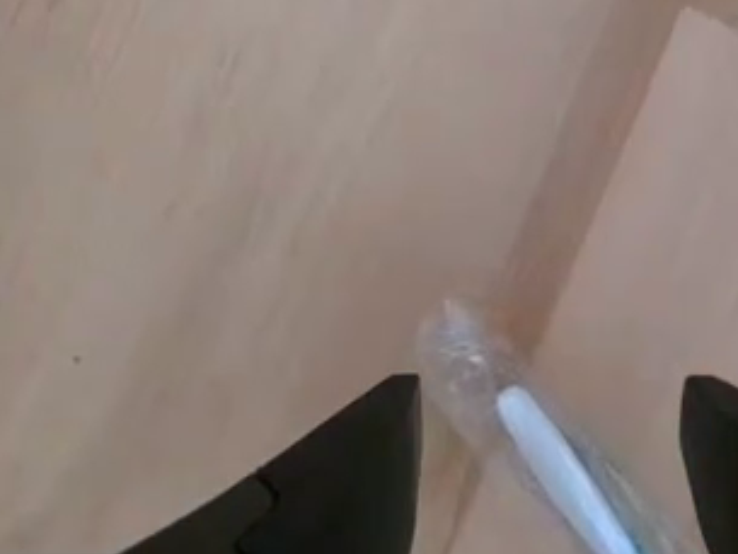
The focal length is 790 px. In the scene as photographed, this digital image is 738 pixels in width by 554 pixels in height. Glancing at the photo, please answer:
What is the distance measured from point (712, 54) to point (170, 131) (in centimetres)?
11.5

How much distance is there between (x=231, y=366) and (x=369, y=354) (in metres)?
0.03

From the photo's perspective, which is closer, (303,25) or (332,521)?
(332,521)

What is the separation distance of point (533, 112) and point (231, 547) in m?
0.12

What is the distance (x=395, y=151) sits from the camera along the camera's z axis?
0.16m

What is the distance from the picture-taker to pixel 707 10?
6.38 inches

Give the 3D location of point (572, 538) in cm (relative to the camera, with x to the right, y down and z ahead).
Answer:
(4.3, 5.6, 16.3)

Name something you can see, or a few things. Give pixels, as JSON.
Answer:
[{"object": "clear wrapper", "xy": [540, 460]}]

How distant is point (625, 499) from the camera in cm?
16.1

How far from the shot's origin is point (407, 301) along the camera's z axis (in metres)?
0.16

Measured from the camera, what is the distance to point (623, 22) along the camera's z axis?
0.532ft

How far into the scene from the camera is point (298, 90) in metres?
0.16

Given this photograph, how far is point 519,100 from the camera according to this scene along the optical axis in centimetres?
16.2

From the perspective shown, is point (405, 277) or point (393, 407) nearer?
point (393, 407)

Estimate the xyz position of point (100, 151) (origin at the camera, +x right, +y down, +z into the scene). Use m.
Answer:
(-0.052, -0.025, 0.162)

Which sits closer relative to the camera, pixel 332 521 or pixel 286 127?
pixel 332 521

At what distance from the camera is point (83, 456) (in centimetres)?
16.3

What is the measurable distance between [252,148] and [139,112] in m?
0.02
